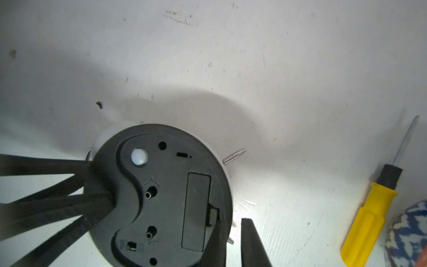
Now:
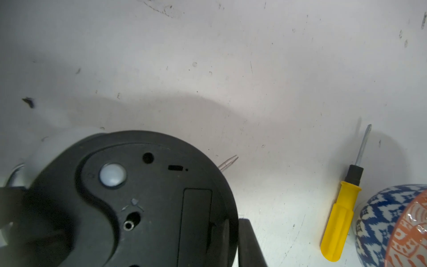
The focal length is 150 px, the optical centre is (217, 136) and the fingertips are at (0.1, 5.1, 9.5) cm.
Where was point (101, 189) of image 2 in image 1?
[131, 166]
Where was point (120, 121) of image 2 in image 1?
[153, 116]
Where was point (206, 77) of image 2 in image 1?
[220, 75]
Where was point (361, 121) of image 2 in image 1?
[406, 112]
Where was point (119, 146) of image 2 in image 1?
[143, 135]
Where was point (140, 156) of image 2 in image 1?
[157, 144]
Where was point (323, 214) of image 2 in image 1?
[346, 216]
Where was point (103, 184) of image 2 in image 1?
[133, 163]
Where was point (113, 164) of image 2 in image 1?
[139, 149]
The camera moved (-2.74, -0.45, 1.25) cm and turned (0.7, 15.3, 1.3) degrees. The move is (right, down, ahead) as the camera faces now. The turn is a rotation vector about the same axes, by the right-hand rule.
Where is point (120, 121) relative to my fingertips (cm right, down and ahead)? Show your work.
In image 1: (153, 116)
Lens distortion: small
Without the rotation = (153, 116) rotated by (-0.7, -15.3, -1.3) degrees = (98, 117)
Parallax in x = 98 − 120 = -22 px
Pixels from centre = 98 − 217 = -119 px
Depth = (focal length × move right − pixels from centre × move ahead) ÷ parallax = (150 × (-2.74) − (-119) × 1.25) ÷ (-22) = (-411 − (-148.75)) ÷ (-22) = -262.25 ÷ (-22) = 11.9 cm
Right of the camera = (x − centre x) × depth ÷ focal length = (120 − 217) × 11.9 ÷ 150 = -7.7 cm
Down from the camera = (y − centre y) × depth ÷ focal length = (121 − 136) × 11.9 ÷ 150 = -1.2 cm
From the fingertips = (right, down, depth) − fingertips = (-7.7, -1.2, 11.9) − (0.1, 5.1, 9.5) = (-7.8, -6.3, 2.4) cm
Would the fingertips close on that exact spot? no
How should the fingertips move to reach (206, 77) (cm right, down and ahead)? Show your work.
In image 1: (220, 75)
Lens distortion: small
Without the rotation = (220, 75) rotated by (-0.7, -15.3, -1.3) degrees = (178, 76)
Parallax in x = 178 − 206 = -28 px
Pixels from centre = 178 − 217 = -39 px
Depth = (focal length × move right − pixels from centre × move ahead) ÷ parallax = (150 × (-2.74) − (-39) × 1.25) ÷ (-28) = (-411 − (-48.75)) ÷ (-28) = -362.25 ÷ (-28) = 12.9 cm
Right of the camera ≈ -1.0 cm
Down from the camera ≈ -4.8 cm
From the fingertips = (right, down, depth) − fingertips = (-1.0, -4.8, 12.9) − (0.1, 5.1, 9.5) = (-1.1, -9.9, 3.4) cm
Would the fingertips close on that exact spot? no
